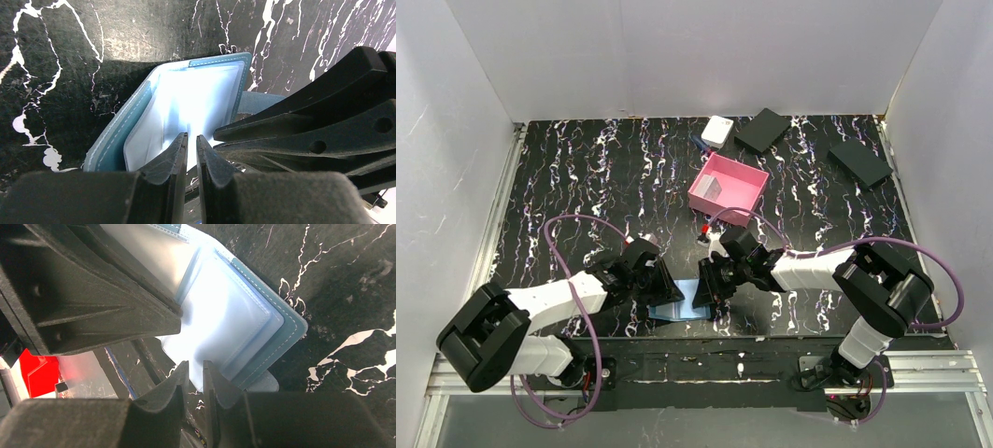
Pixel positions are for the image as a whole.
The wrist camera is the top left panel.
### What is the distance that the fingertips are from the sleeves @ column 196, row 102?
I estimate 0.027 m.

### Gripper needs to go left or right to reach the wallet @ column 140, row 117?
I'd say left.

